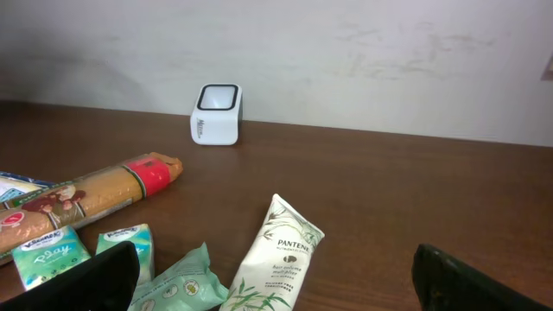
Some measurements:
> Would moving the gripper 4 cm in its pointing direction leave it still before the white packet @ (265,286)?
Yes
> Sideways move to line up with the white packet @ (265,286), please. Report lengths in centimetres. Use signs: + is right.
-0.8
> In the wrist image, what vertical offset does the white packet @ (265,286) have from the end effector's pointing axis (centimetres)? Positive means down.
+12.8
